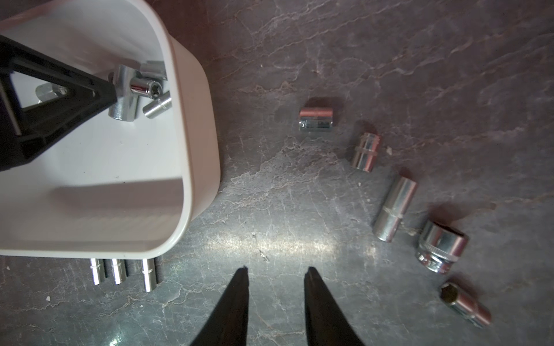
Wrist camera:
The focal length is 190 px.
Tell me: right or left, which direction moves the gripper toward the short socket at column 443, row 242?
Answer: right
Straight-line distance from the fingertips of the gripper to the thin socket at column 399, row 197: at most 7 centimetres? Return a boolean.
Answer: False
